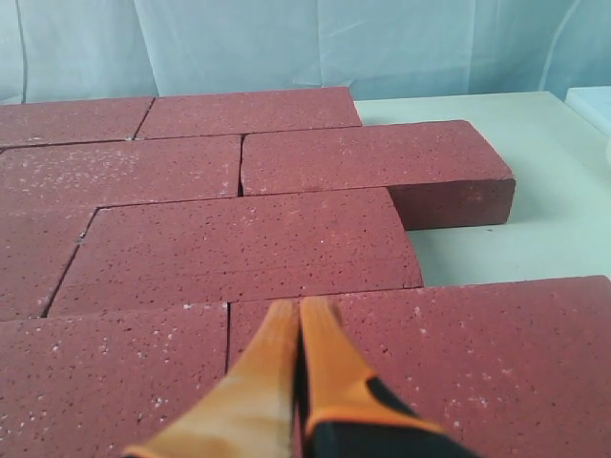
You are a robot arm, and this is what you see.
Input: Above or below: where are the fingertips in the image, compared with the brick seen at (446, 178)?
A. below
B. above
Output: A.
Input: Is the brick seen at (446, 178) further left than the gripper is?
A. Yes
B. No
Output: B.
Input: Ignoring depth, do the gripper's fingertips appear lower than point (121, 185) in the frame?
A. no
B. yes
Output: B.
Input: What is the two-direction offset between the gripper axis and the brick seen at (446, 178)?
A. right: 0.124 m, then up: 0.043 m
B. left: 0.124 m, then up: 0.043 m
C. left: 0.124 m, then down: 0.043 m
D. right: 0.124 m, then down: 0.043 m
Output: D.
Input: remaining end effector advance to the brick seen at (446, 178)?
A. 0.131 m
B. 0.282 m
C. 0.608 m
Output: B.
